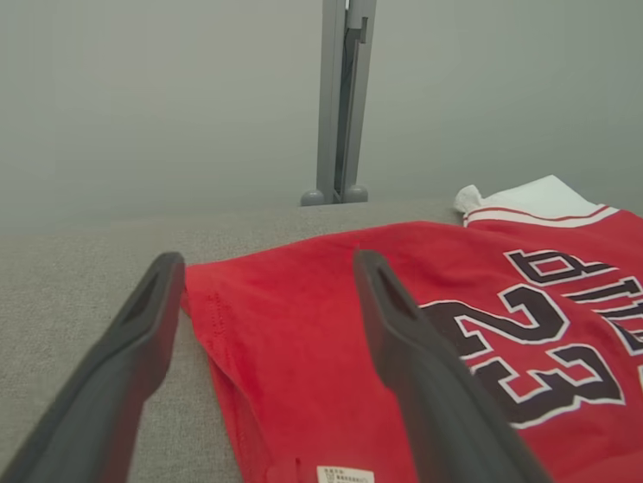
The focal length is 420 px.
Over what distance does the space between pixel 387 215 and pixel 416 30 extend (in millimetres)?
351

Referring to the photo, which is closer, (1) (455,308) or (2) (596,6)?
(1) (455,308)

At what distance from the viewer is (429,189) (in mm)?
766

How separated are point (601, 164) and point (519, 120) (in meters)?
0.19

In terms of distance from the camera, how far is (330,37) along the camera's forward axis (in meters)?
0.59

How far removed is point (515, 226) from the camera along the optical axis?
0.35 m

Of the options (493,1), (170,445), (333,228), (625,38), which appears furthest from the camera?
(625,38)

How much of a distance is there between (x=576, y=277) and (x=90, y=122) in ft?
2.02

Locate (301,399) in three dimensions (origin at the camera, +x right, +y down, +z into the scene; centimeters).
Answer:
(-1.1, 8.1, 21.7)

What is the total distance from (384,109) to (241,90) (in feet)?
0.73

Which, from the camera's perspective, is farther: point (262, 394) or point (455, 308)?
point (455, 308)

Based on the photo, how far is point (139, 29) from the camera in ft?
1.75

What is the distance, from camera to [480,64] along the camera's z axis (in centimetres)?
65.5

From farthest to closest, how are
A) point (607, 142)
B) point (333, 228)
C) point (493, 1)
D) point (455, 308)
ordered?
1. point (607, 142)
2. point (493, 1)
3. point (333, 228)
4. point (455, 308)

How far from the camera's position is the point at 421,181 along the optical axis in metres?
0.76

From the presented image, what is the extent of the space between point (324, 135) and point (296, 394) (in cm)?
51.4

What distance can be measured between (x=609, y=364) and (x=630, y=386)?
0.044 ft

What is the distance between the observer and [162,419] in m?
0.21

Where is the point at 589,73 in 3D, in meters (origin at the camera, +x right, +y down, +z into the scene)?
(0.416, -0.262, 0.687)

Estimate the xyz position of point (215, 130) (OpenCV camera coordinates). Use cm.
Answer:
(-16.0, -16.8, 62.9)

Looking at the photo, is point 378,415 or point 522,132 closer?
point 378,415

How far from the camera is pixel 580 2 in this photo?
625mm

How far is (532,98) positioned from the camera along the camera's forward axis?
0.70 m
